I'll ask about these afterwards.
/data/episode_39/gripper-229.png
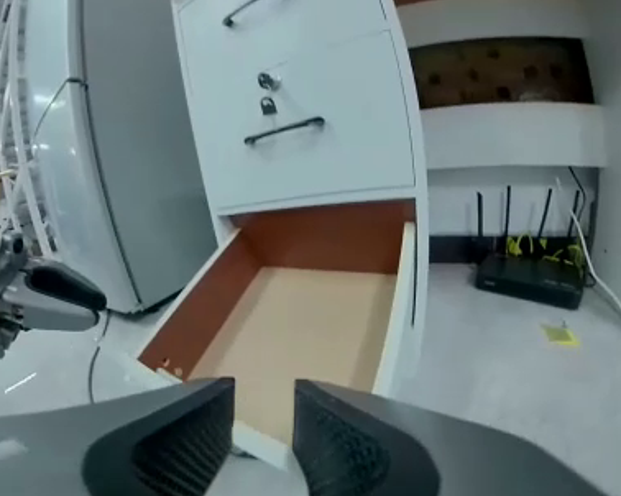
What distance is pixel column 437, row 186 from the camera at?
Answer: ~678 millimetres
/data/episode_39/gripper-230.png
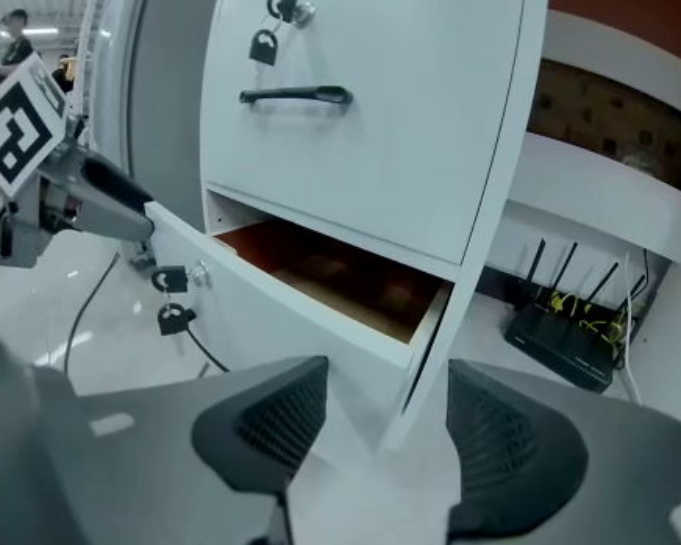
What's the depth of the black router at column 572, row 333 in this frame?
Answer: ~373 millimetres
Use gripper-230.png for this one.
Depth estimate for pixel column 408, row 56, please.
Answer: ~95 millimetres
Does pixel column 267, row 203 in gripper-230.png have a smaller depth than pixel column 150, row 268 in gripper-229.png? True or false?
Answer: true
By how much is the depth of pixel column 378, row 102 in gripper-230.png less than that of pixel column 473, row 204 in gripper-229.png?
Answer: 537 millimetres
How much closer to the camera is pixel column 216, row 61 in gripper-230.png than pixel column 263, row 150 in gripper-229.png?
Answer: 135 millimetres
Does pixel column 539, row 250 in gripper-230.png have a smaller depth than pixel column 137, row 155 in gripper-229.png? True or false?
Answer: true
